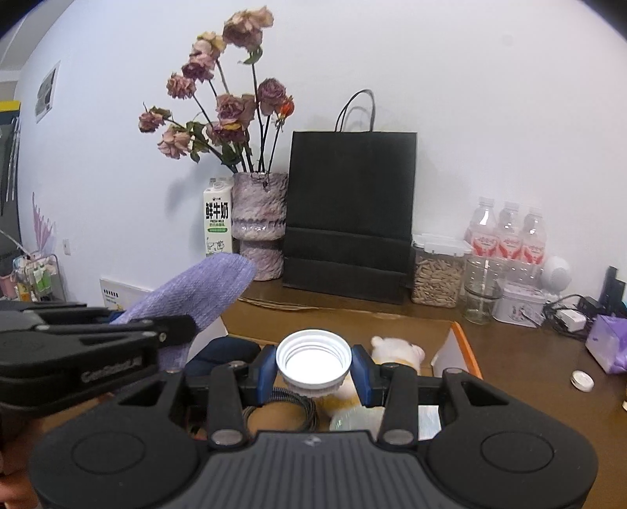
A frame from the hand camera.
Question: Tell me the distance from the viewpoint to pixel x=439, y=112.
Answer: Its depth is about 51.5 centimetres.

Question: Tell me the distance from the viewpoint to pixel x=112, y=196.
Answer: Its depth is about 91.6 centimetres.

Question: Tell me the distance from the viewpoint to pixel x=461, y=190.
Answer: Its depth is about 55.5 centimetres.

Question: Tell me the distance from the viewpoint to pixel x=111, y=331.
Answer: Its depth is about 10.4 centimetres.

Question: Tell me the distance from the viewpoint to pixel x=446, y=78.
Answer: Its depth is about 47.7 centimetres.

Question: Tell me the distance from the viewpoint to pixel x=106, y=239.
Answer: Its depth is about 100.1 centimetres.

